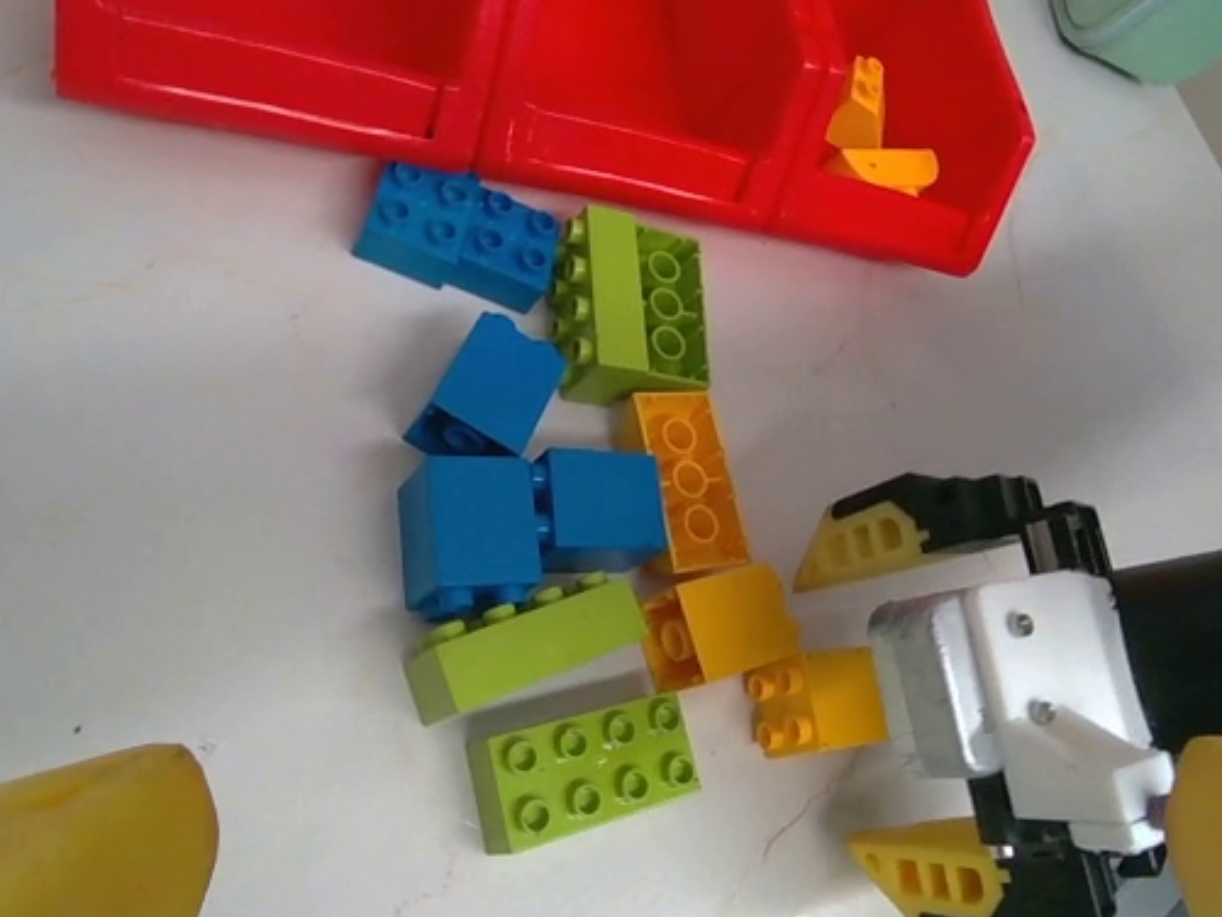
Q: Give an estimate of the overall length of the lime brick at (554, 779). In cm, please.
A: approx. 6.5 centimeters
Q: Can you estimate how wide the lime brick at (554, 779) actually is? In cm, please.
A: approx. 3.1 centimeters
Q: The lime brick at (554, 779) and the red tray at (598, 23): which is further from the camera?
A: the red tray
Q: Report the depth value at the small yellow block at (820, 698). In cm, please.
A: approx. 31.0 centimeters
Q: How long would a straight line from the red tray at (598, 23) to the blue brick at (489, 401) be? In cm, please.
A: approx. 21.2 centimeters
